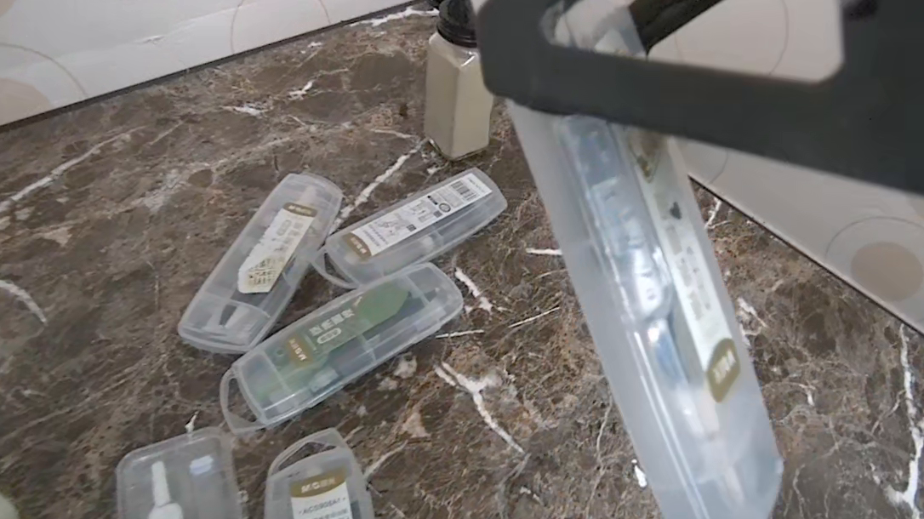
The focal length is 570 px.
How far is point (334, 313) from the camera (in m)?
0.325
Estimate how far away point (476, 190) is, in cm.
41.5
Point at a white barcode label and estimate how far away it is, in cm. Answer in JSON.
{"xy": [463, 191], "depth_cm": 41.1}
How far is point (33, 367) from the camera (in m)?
0.290
